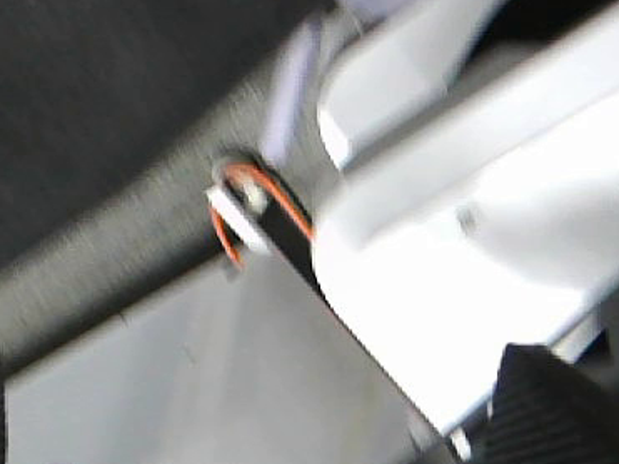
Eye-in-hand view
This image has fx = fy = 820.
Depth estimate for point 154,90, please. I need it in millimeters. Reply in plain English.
From where the picture was taken, point 154,90 is about 216 mm away.
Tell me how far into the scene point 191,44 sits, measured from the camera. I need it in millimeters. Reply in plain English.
Point 191,44 appears at a camera distance of 207 mm.
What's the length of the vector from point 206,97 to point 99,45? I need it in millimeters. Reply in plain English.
The distance of point 206,97 from point 99,45 is about 31 mm.
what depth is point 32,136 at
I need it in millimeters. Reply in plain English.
From the lens, point 32,136 is about 225 mm away.
